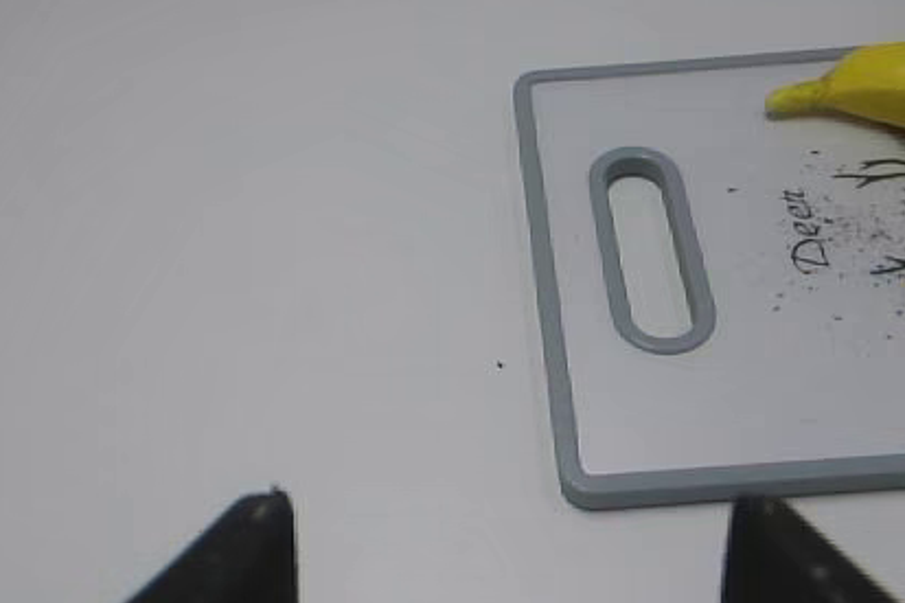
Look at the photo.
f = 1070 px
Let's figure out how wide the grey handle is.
3.9 cm
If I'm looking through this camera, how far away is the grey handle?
46.5 cm
